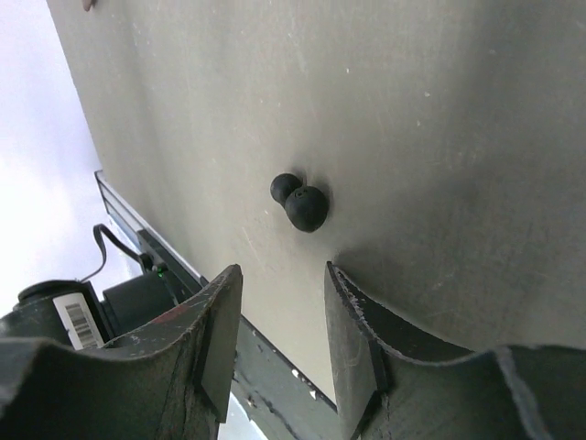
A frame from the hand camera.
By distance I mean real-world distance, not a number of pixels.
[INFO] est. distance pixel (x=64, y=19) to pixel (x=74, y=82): 9.0 cm
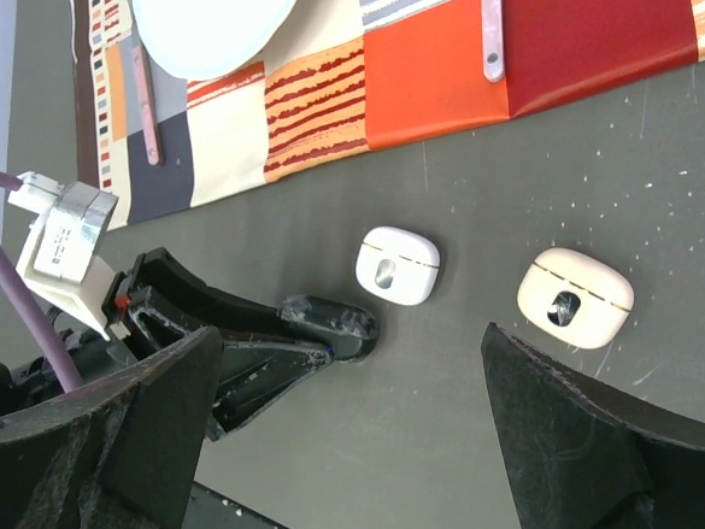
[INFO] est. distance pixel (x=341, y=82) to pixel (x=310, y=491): 29.9 cm
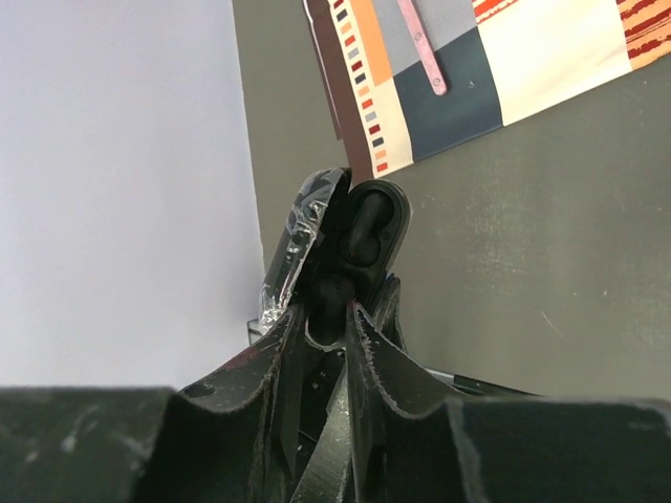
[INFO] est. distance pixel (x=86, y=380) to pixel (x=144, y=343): 7.8 cm
